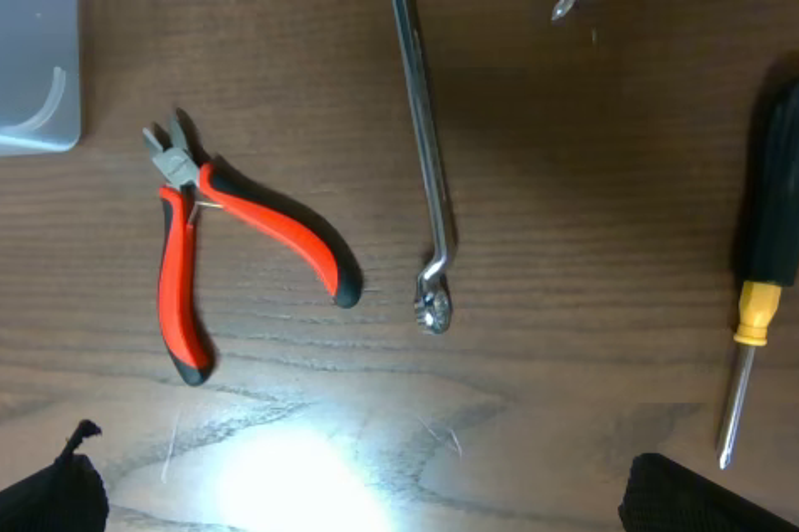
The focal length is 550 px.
Input: If a box is put right beside the bent metal rod seen at (x=427, y=168) on its right-hand side in the picture, is it horizontally closer to the pliers seen at (x=272, y=220) than the bent metal rod seen at (x=427, y=168) is?
Output: no
Input: If the aim is to nudge the pliers seen at (x=272, y=220) so it ends up nearer the bent metal rod seen at (x=427, y=168), should the gripper contact the pliers seen at (x=272, y=220) on its right or left side from the camera's perspective?
Output: left
